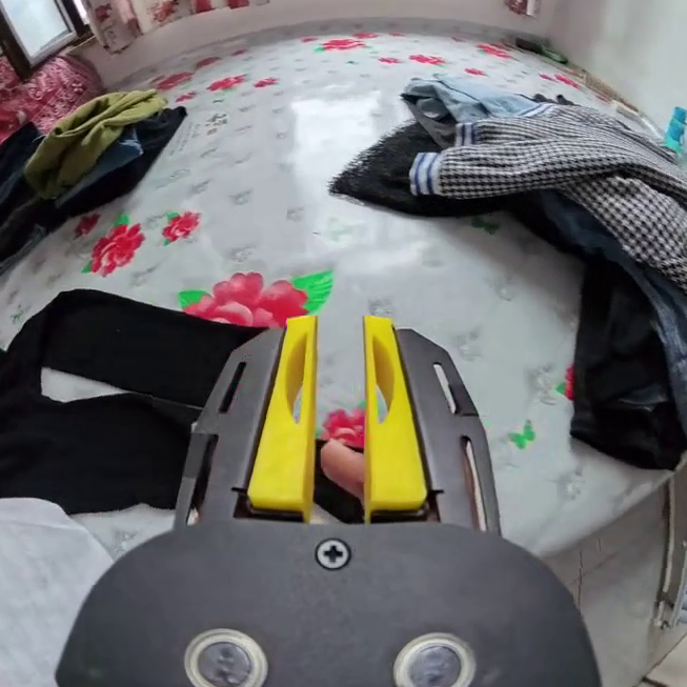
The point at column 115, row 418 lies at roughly 36.3 centimeters from the camera.
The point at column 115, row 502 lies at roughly 32.0 centimeters from the camera.
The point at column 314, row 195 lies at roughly 51.8 centimeters from the camera.
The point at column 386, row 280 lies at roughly 43.9 centimeters from the camera.
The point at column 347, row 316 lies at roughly 41.8 centimeters from the camera.
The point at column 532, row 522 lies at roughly 30.3 centimeters from the camera.
